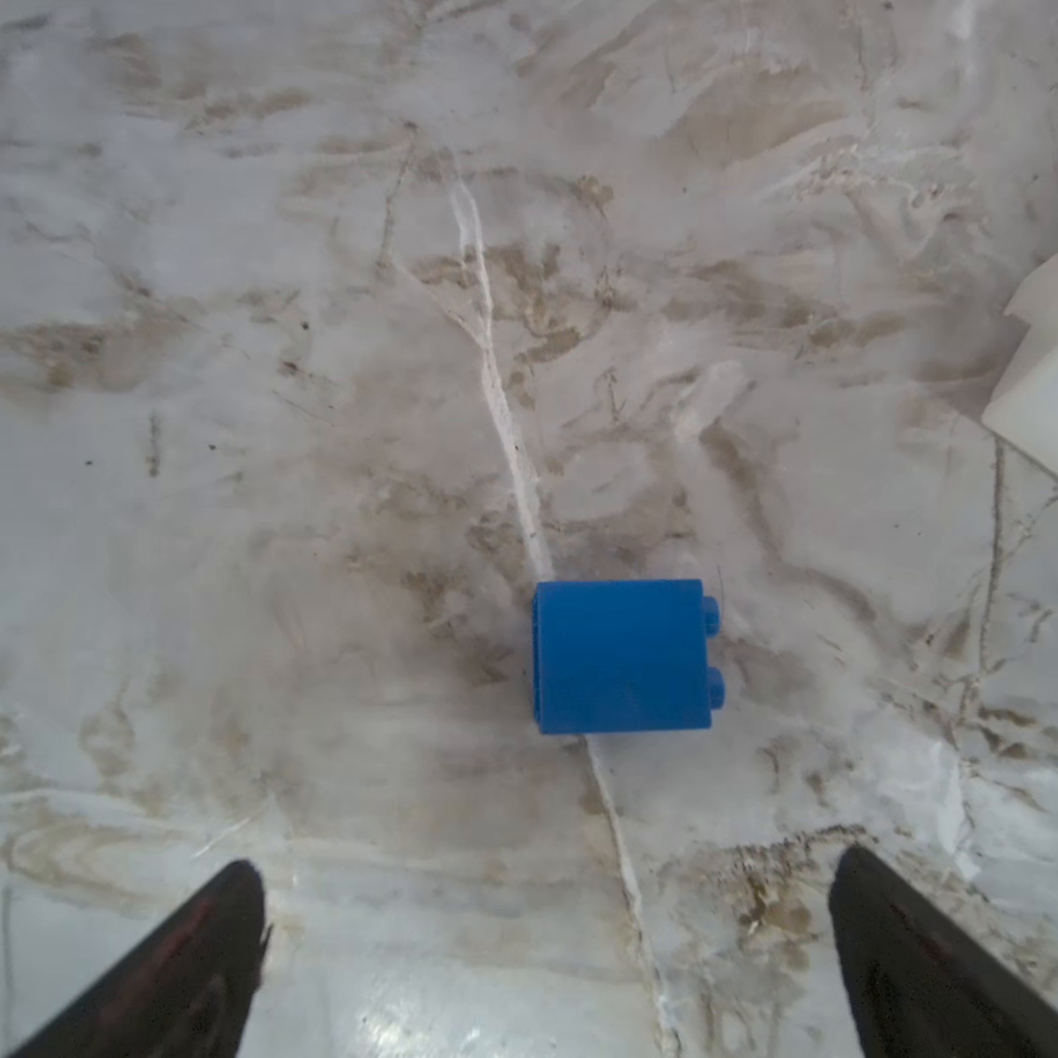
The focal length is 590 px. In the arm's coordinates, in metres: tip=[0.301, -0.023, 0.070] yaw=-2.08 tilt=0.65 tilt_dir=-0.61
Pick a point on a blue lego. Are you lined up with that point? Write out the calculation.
Blue lego: pixel (623, 674)
Spot straight below the gripper: (520, 810)
Error right in the image ≈ 0.022 m
Error up in the image ≈ 0.033 m
Image right, in the arm's axes = (cos(yaw), sin(yaw)) = (cos(-2.08), sin(-2.08)) = (-0.487, -0.873)
Image up, in the arm's axes = (-sin(yaw), cos(yaw)) = (0.873, -0.487)
Move = error right · image right + error up · image up = 0.022 · (-0.487, -0.873) + 0.033 · (0.873, -0.487) = (0.018, -0.035) m
New position = tip + move = (0.301, -0.023) + (0.018, -0.035) = (0.319, -0.058) m
Length of the move = √(0.018² + (-0.035)²) = 0.039 m
Lined up (within 0.02 m)? 0.039 ≥ 0.02, so no
